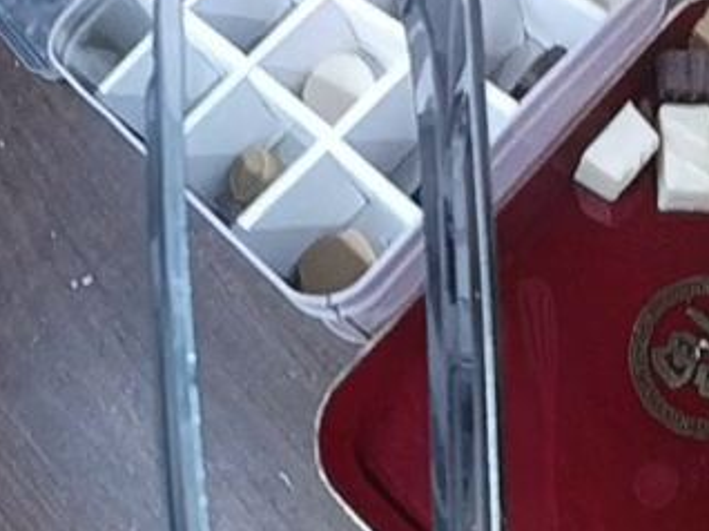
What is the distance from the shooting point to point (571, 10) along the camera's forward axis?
0.23 metres

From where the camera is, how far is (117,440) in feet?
0.94

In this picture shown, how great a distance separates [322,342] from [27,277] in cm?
14.7

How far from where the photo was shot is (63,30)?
0.947 feet

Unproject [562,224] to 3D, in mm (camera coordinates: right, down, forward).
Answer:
(74, -15, 261)

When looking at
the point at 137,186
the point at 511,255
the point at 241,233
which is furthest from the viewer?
the point at 137,186

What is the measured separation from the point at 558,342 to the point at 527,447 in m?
0.04

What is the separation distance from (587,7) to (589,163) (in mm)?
52

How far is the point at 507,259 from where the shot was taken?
0.860 ft

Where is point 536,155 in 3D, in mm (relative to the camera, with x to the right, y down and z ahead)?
(61, -38, 250)

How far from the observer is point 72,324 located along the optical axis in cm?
30.9

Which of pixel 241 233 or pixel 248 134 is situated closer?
pixel 241 233

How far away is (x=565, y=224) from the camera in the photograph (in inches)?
10.28

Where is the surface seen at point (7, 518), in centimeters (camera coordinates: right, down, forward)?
(-15.0, 10.8, 29.1)

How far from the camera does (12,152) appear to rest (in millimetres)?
349

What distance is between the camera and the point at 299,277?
274 mm

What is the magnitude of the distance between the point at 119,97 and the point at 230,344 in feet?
0.35

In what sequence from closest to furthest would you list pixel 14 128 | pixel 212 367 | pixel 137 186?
pixel 212 367 → pixel 137 186 → pixel 14 128

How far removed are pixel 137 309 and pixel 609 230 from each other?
18.7 cm

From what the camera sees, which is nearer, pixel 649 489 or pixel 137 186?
pixel 649 489

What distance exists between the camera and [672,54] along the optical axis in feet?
0.81

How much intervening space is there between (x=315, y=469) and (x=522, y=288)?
9.7 cm

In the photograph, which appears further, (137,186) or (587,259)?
(137,186)
